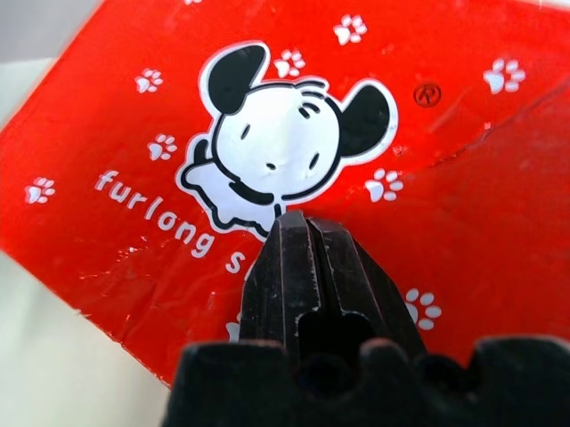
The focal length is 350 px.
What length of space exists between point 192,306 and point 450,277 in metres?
0.075

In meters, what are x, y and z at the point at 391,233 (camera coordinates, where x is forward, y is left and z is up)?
(0.104, -0.033, -0.006)

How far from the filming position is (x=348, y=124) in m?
0.114

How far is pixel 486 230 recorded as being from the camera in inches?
3.84

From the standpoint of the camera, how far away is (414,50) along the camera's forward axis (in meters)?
0.115

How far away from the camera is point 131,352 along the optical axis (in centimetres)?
10.5

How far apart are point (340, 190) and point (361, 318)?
5.5cm

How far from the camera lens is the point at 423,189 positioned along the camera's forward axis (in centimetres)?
10.4

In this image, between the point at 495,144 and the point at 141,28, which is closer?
the point at 495,144

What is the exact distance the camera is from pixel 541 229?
0.095 m

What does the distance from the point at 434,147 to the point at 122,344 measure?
113 millimetres

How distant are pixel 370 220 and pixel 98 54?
128mm

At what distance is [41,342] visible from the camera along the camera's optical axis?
0.590 feet

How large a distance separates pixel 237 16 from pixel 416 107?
3.05 inches

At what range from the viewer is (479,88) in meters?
0.108

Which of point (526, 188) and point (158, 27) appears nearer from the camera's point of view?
point (526, 188)

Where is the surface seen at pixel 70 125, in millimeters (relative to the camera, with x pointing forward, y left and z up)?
(135, 81, 34)

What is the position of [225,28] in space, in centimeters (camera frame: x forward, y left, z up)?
(13.5, 2.1, 7.2)

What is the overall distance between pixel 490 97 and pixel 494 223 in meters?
0.040

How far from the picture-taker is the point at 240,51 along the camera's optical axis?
0.131 meters
